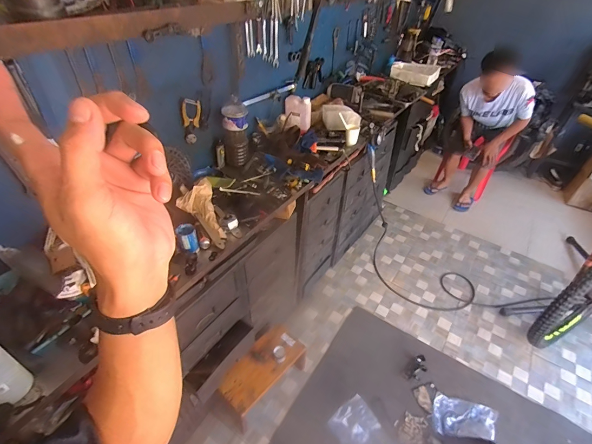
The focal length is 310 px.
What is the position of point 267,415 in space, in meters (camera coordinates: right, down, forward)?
(-0.141, 0.945, 1.523)

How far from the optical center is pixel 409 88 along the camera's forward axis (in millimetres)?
1881

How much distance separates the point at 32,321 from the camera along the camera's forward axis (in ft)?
2.528

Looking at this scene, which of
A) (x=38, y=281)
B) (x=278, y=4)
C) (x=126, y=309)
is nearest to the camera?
(x=126, y=309)

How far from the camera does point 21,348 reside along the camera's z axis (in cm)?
71.1

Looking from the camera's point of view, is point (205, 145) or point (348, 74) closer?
point (205, 145)

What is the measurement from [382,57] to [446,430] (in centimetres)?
247.9

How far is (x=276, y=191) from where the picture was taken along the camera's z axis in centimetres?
124.4

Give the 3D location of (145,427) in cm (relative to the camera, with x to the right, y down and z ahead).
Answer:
(-15.0, 20.6, 31.2)

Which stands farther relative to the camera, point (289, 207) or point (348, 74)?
point (348, 74)

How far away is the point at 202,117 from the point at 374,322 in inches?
56.30

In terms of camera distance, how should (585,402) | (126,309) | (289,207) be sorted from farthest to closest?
(585,402), (289,207), (126,309)

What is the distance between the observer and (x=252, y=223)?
109.0 centimetres

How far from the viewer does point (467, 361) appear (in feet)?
5.474

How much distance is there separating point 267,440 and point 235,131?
141.1 cm

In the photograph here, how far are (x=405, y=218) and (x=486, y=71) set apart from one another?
116.3cm

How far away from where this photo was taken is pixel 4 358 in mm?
620

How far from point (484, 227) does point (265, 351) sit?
2.076 m

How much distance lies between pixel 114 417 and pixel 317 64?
182.1 cm

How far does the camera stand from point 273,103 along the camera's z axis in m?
1.517

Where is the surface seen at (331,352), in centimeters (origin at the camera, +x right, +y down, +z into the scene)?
(20.1, 73.8, 176.8)

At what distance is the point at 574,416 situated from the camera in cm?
151.1

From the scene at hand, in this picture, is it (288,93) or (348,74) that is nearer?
(288,93)
